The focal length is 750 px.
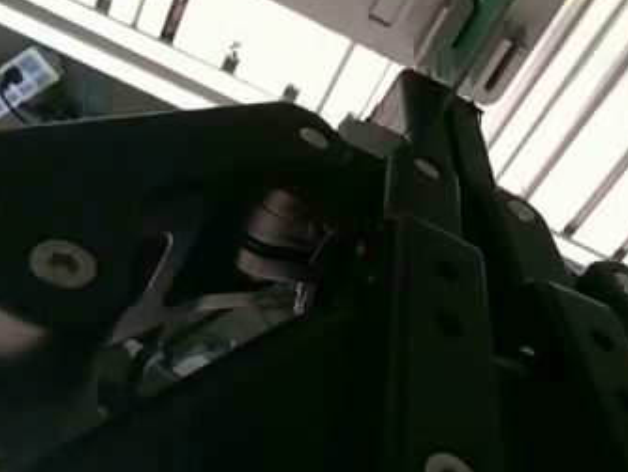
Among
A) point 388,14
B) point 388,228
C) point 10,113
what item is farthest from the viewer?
point 10,113

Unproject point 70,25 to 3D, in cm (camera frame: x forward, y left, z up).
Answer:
(44.9, 14.5, 12.6)

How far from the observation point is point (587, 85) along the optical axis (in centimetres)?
41.6

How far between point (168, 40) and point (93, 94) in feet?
3.426

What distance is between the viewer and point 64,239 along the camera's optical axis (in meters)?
0.080

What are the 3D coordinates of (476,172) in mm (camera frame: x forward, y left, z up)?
(138, -31, 12)

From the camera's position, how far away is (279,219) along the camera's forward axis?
114 mm

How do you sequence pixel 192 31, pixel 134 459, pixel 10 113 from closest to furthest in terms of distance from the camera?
1. pixel 134 459
2. pixel 192 31
3. pixel 10 113

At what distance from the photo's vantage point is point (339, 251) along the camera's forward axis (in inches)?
4.70

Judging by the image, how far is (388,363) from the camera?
7.8cm

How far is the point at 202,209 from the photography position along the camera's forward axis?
102 mm

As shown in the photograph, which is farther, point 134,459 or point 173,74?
point 173,74

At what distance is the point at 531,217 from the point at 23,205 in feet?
0.275

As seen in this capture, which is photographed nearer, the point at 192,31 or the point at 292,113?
the point at 292,113

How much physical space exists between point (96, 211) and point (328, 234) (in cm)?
4.3

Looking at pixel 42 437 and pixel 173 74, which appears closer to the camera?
pixel 42 437

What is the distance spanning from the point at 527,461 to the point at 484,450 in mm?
16

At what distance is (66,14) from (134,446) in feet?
1.383

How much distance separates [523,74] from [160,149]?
0.358 m

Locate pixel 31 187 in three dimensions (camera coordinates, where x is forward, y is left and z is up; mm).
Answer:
(84, 31, 5)

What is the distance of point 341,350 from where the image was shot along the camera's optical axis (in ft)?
0.282

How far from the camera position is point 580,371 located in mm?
88

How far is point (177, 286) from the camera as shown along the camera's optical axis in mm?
108
